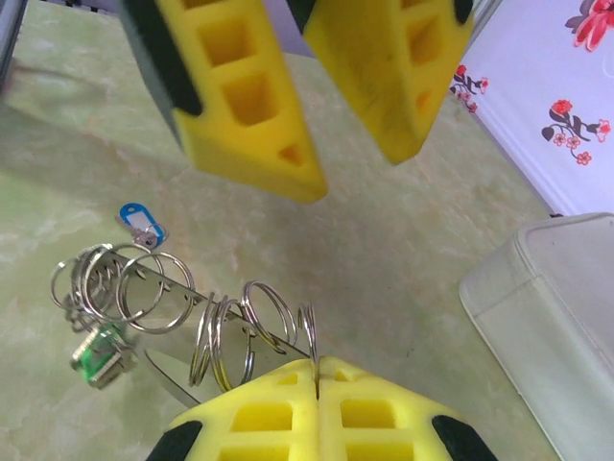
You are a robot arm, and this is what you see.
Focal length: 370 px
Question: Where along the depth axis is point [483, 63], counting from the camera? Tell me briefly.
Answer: Point [483, 63] appears at a camera distance of 73.3 cm.

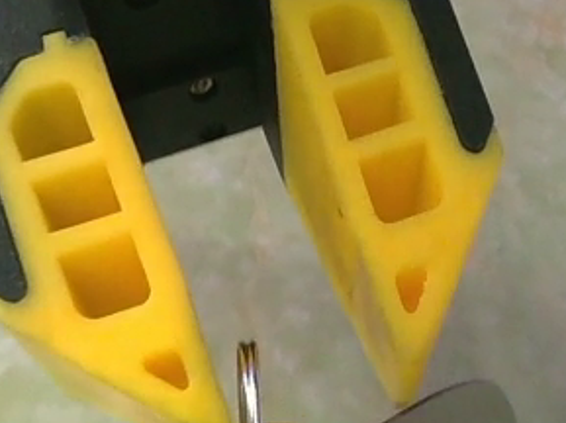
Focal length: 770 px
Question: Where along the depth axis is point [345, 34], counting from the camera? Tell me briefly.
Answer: Point [345, 34] appears at a camera distance of 12.1 cm.

